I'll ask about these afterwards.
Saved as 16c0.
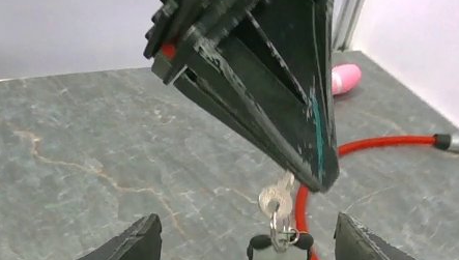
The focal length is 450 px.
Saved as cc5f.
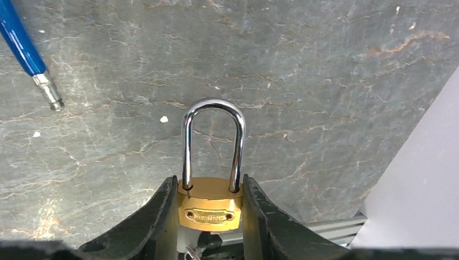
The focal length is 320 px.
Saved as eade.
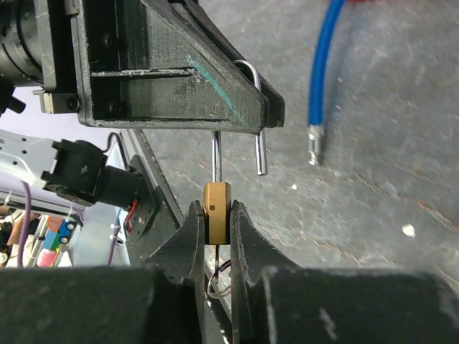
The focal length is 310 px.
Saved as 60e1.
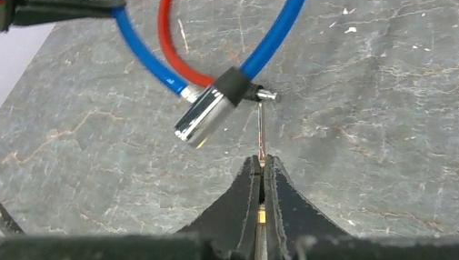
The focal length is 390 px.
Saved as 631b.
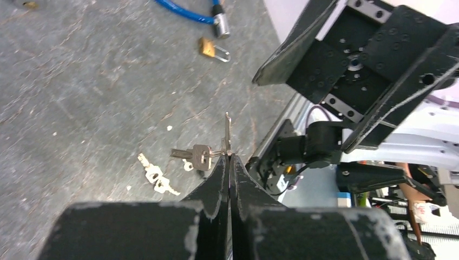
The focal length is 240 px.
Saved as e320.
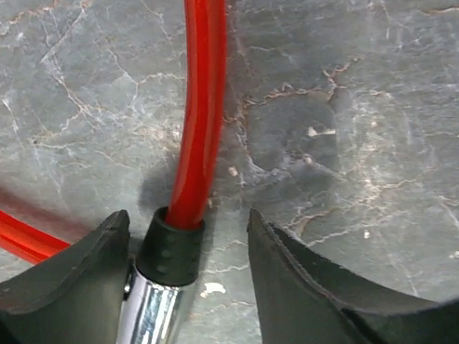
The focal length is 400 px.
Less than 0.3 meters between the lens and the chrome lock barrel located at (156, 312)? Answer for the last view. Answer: Yes
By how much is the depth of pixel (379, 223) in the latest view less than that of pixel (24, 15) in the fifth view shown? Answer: 0.079 meters
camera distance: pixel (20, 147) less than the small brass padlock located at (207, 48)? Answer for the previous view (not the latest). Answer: Yes
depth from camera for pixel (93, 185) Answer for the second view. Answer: 0.268 meters
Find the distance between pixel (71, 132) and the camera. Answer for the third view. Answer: 0.744 meters
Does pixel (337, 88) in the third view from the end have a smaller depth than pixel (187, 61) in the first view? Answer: No
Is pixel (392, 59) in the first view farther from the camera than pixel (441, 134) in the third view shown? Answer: Yes
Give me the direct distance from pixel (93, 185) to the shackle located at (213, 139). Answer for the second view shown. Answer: 0.119 meters
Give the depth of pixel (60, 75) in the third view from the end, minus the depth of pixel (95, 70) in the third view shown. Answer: 0.519 meters
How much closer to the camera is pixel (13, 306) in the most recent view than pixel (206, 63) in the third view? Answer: 0.058 meters
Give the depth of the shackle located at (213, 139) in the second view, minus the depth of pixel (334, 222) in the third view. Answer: 0.093 meters
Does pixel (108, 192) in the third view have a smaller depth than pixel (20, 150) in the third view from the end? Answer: Yes
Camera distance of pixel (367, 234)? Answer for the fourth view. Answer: 0.274 meters
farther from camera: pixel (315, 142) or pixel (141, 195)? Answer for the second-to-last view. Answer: Pixel (315, 142)
